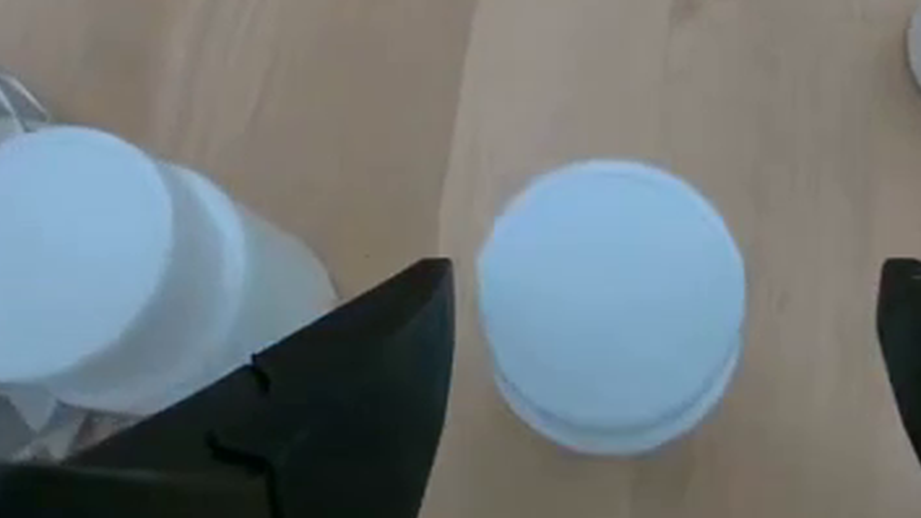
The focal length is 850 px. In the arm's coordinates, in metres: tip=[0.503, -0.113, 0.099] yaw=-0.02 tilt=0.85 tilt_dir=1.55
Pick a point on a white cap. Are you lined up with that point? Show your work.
White cap: pixel (610, 256)
Going straight down, the gripper lands at: (658, 306)
Error right in the image ≈ -0.006 m
Error up in the image ≈ 0.008 m
Image right, in the arm's axes = (cos(yaw), sin(yaw)) = (cos(-0.02), sin(-0.02)) = (1.000, -0.020)
Image up, in the arm's axes = (-sin(yaw), cos(yaw)) = (0.020, 1.000)
Move = error right × image right + error up × image up = -0.006 × (1.000, -0.020) + 0.008 × (0.020, 1.000) = (-0.006, 0.008) m
Goal = tip + move = (0.503, -0.113) + (-0.006, 0.008) = (0.497, -0.105) m
Distance to move = √((-0.006)² + 0.008²) = 0.010 m
Lined up (within 0.02 m)? 0.010 < 0.02, so yes
